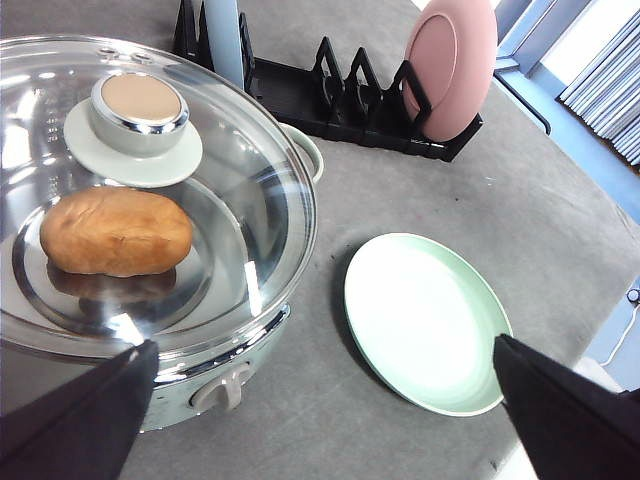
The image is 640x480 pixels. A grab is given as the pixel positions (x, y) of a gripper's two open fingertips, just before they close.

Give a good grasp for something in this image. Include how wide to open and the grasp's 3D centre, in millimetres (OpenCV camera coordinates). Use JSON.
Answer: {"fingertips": [[343, 368], [376, 349]], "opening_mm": 44, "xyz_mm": [26, 112, 425]}

